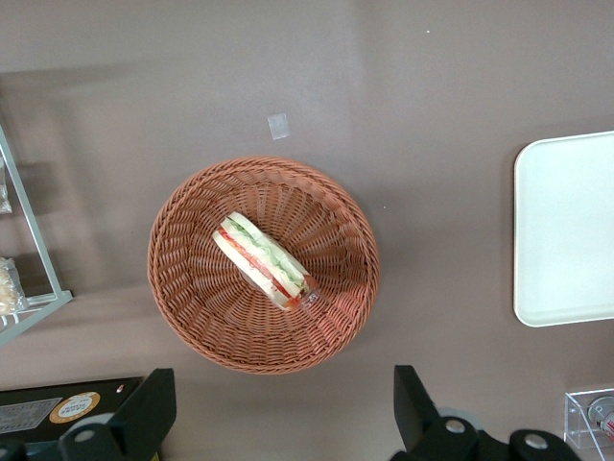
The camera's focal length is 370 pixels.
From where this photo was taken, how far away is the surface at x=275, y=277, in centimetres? The camera is 41.6 centimetres from the surface at x=275, y=277.
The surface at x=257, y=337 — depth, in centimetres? About 54.1 centimetres from the camera.
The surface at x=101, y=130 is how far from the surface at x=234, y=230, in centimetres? Roughly 22.8 centimetres.
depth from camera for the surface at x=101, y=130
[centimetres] Around 49.1 centimetres.
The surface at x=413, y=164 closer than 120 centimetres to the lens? yes
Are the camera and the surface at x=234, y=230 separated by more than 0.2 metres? yes
